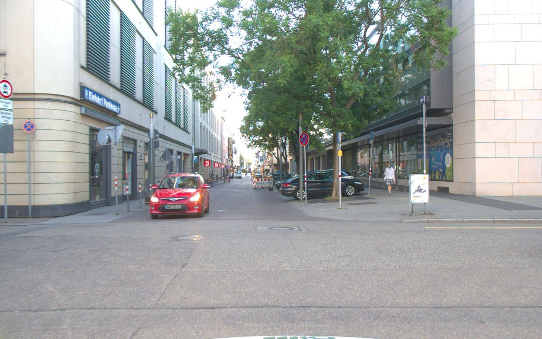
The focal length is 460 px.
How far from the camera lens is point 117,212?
18590 mm

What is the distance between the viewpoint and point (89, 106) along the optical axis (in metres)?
19.5

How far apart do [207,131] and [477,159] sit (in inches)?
2173

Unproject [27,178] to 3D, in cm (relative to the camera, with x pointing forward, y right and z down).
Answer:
(1650, -896, 41)

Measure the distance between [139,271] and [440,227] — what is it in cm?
825

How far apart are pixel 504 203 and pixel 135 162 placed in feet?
64.7

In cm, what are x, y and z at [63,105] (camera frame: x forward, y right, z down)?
(1699, -792, -218)

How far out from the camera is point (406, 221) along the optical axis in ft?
46.2

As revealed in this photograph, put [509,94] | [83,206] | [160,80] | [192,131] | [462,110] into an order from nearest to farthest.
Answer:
[83,206], [509,94], [462,110], [160,80], [192,131]

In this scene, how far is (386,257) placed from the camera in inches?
302

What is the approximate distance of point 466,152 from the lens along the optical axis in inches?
871

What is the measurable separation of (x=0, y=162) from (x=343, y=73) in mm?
12636

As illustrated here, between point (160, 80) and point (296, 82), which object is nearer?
point (296, 82)

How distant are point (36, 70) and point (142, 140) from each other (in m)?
12.1

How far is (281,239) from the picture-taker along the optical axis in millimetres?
9463

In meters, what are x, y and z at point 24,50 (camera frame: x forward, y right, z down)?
(16.27, -8.97, -3.95)

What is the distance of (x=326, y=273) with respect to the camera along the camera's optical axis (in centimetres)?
663

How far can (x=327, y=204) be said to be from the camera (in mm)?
20514

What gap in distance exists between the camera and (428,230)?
1112 cm

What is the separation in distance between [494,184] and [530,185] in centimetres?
163

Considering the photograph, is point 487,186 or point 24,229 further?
point 487,186

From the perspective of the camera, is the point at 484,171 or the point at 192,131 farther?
the point at 192,131

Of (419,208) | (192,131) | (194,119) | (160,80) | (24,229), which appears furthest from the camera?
(194,119)
